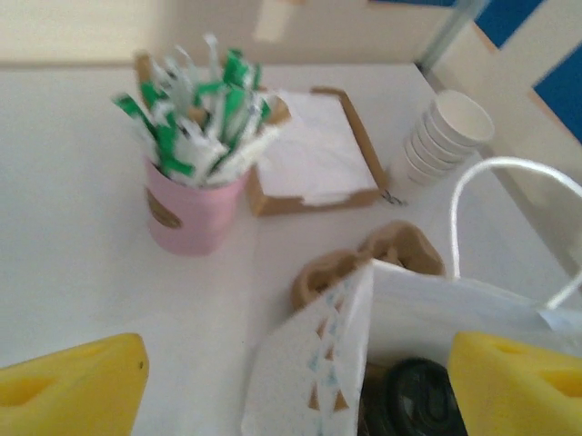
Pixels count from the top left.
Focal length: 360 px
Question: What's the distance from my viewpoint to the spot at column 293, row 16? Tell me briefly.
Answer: Approximately 64.4 centimeters.

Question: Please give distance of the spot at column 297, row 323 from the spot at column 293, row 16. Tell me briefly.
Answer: About 57.3 centimeters apart.

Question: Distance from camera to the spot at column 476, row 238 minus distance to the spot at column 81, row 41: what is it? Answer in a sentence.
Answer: Depth difference is 10.4 centimeters.

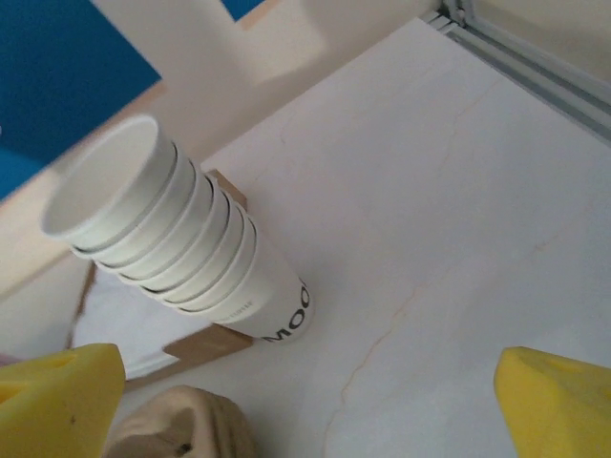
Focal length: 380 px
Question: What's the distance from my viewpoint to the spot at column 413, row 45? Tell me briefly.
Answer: Approximately 47.9 centimeters.

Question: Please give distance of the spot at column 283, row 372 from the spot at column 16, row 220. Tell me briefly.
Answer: About 55.0 centimeters apart.

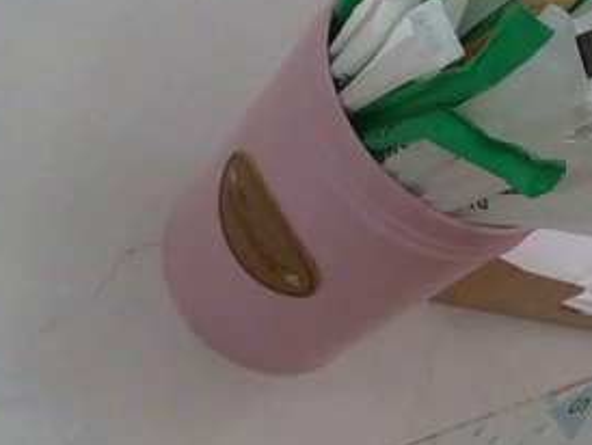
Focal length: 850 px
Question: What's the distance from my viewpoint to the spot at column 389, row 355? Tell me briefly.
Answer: Approximately 41.3 centimeters.

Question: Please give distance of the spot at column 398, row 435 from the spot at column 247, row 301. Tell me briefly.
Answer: About 11.6 centimeters apart.

